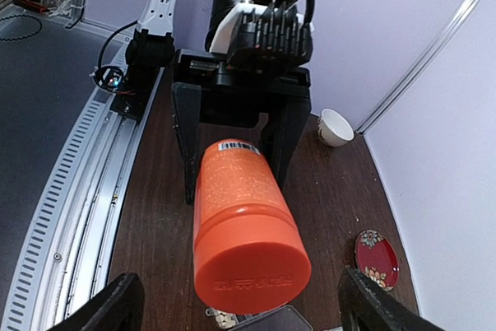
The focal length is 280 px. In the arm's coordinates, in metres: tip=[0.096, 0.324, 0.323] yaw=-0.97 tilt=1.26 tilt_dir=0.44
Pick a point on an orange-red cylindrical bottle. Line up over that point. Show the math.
Orange-red cylindrical bottle: at (252, 261)
Going straight down, the gripper lands at: (220, 299)
Gap right in the picture ≈ 0.004 m
Gap up in the picture ≈ 0.012 m
Picture right, in the arm's axes = (cos(yaw), sin(yaw)) = (cos(-0.97), sin(-0.97)) = (0.565, -0.825)
Picture up, in the arm's axes = (-sin(yaw), cos(yaw)) = (0.825, 0.565)
Move = gap right · picture right + gap up · picture up = 0.004 · (0.565, -0.825) + 0.012 · (0.825, 0.565) = (0.012, 0.003) m
New position = tip + move = (0.096, 0.324) + (0.012, 0.003) = (0.108, 0.327) m
Length of the move = √(0.012² + 0.003²) = 0.012 m
Lined up to begin with (within 0.02 m)? 0.012 < 0.02, so yes
